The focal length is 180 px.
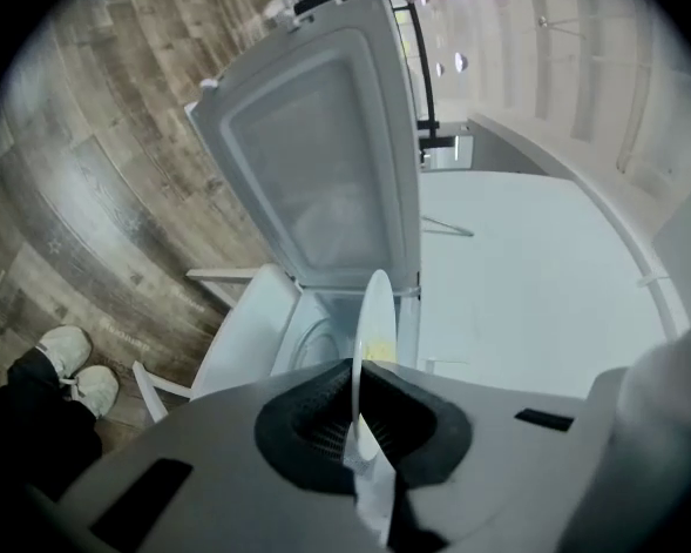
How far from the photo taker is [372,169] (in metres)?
0.15

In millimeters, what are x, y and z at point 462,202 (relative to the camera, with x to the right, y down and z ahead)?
(657, -420, 838)

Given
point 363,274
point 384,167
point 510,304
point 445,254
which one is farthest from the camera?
point 445,254

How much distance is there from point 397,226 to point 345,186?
7.3 centimetres

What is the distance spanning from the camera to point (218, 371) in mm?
214

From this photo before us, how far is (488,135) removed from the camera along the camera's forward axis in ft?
6.38

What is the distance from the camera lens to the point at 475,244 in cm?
66.7

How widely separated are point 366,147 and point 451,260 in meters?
0.68

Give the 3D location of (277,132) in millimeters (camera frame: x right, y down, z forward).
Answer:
(-69, -143, 142)

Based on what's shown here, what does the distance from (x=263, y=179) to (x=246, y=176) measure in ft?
0.08

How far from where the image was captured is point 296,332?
0.31m

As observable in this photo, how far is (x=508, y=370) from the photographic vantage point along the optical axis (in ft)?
1.25

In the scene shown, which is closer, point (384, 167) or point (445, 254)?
point (384, 167)

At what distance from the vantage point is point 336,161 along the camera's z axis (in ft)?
0.52

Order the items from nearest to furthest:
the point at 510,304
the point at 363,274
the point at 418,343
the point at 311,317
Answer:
the point at 418,343 < the point at 363,274 < the point at 311,317 < the point at 510,304

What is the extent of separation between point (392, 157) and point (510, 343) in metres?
0.65

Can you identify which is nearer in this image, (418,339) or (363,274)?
(418,339)

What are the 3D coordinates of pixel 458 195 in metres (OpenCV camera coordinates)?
(0.664, -0.484, 0.883)

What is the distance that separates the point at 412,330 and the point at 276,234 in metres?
0.25

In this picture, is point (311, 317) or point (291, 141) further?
point (311, 317)

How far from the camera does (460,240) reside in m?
0.71

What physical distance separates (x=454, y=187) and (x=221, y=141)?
121.9 cm

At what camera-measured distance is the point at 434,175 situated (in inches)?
42.19
